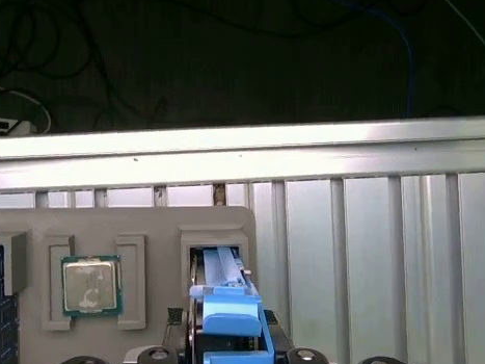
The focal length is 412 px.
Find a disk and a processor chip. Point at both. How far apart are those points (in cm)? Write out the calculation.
Disk: pixel (232, 312), depth ≈ 12.5 cm
Processor chip: pixel (92, 285), depth ≈ 25.6 cm
Gap across the image ≈ 8.3 cm
Depth gap = 25.6 - 12.5 = 13.1 cm
Total distance = √(gap across the image² + depth gap²) = √(8.3² + 13.1²) = 15.5 cm
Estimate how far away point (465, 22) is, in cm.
112.5
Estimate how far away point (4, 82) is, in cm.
110.2
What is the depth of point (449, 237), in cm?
28.0
